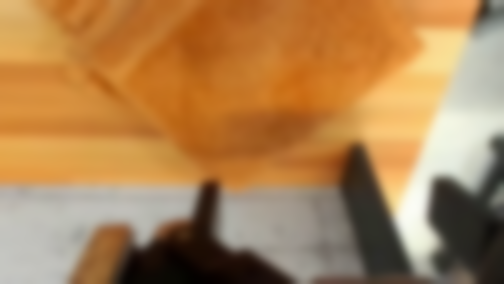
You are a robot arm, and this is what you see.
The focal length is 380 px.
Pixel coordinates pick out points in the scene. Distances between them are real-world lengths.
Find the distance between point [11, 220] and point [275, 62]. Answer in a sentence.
A straight line from point [11, 220] to point [275, 62] would be 21.8 cm long.
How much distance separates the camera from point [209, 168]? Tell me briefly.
In camera coordinates, point [209, 168] has a depth of 28.4 cm.
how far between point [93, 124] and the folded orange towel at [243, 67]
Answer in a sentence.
The distance from point [93, 124] to the folded orange towel at [243, 67] is 12.2 cm.
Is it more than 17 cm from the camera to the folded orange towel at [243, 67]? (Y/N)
Y
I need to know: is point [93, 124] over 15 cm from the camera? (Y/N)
Y
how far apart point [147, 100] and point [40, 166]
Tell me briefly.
From point [147, 100] to point [40, 166] it is 11.9 cm.
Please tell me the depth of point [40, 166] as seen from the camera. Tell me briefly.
Point [40, 166] is at a depth of 30.5 cm.
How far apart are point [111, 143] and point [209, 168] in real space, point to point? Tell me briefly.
From point [111, 143] to point [209, 168] it is 7.7 cm.
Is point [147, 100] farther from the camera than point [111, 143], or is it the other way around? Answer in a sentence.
Given point [147, 100] and point [111, 143], the farther one from the lens is point [111, 143].
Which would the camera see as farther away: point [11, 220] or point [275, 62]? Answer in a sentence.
Of point [11, 220] and point [275, 62], the one with the larger depth is point [11, 220].
